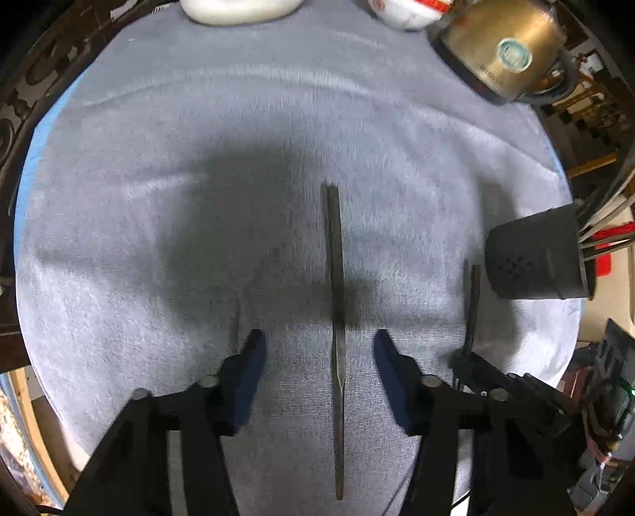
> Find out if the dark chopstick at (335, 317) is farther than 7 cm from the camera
yep
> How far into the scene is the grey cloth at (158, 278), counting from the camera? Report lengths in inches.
The z-distance from the camera to the grey cloth at (158, 278) is 5.0 in.
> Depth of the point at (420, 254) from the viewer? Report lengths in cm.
The point at (420, 254) has a depth from the camera of 16.4 cm.
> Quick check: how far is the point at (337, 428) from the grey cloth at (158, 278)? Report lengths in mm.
distance from the point at (337, 428) to the grey cloth at (158, 278) is roughly 152 mm
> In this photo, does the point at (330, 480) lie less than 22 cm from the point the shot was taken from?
yep
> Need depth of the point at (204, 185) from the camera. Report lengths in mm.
The camera is separated from the point at (204, 185) by 137 mm.
